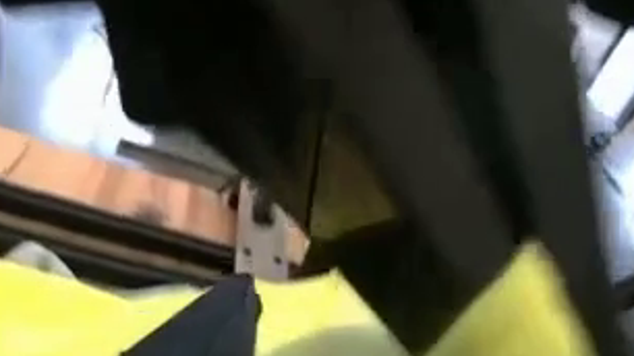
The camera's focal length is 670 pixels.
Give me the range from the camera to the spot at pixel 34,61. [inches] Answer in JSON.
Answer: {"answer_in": 101.1}
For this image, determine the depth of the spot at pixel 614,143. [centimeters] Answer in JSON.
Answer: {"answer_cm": 369.6}
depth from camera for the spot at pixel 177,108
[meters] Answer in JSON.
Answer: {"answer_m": 0.104}
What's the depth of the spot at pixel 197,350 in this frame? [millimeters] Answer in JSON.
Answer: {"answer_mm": 76}
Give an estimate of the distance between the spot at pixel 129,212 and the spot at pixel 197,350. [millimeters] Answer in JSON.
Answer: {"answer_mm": 586}
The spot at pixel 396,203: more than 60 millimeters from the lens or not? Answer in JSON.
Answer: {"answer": true}
